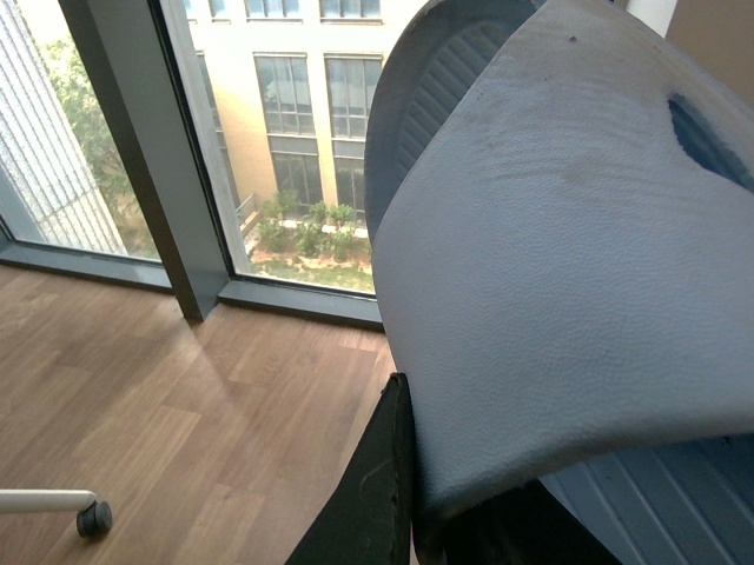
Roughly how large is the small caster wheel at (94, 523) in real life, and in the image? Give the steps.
Physical size: about 4.7 cm
Edge pixels: (90, 506), (98, 535)
Apparent size = sqrt((98 - 90)^2 + (535 - 506)^2) = 30 px
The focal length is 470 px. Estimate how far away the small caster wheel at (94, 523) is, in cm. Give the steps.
Depth = focal length * physical size / apparent size = 470 * 4.7 / 30 = 73.6 cm
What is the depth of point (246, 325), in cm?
117.7
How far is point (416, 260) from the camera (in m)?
0.096
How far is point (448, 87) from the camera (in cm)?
14.6
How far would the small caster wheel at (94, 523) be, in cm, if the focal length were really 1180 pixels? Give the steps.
Depth = focal length * physical size / apparent size = 1180 * 4.7 / 30 = 184.9 cm
